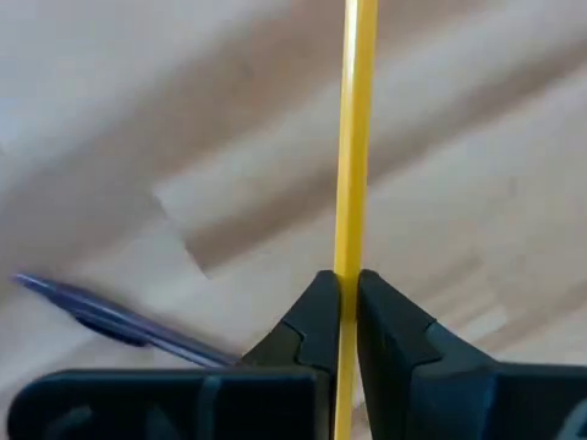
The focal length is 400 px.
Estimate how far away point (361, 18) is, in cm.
8.8
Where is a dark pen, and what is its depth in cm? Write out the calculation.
Pixel: (103, 315)
Edge pixels: (117, 338), (130, 310)
Size in pixels = √((130 - 117)² + (338 - 310)²) = 31 px
Actual size ≈ 1.4 cm
Distance = focal length · actual size / size in pixels = 400 · 1.4 / 31 = 18.1 cm
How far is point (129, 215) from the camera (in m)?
0.172
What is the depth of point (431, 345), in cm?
6.6
